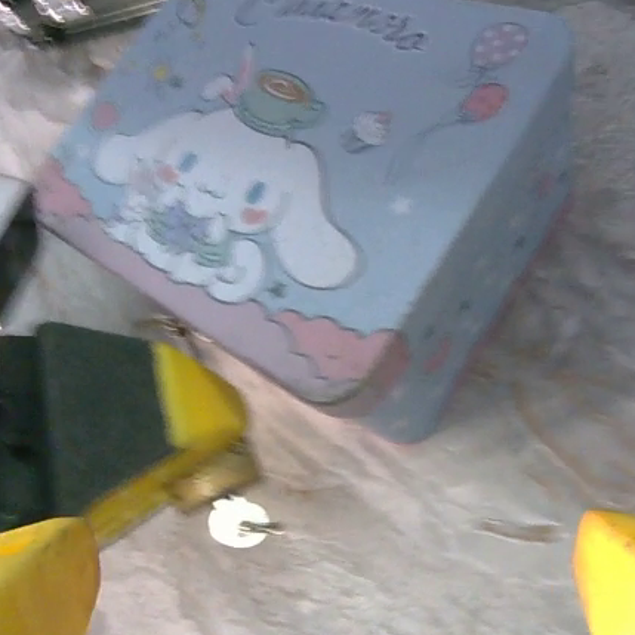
Which vertical direction in the frame gets the tin @ (345, 162) over to the padlock @ (212, 480)?
=> down
Imagine someone sliding the key @ (243, 527) over to the tin @ (345, 162). Right or left, in the image?
=> right
The tin @ (345, 162) stays where it is. Does the padlock @ (212, 480) need to be moved left or right to reach it?
=> right
If the robot picked up the key @ (243, 527) and carried it over to the tin @ (345, 162), would it move up or down in the image?
=> up
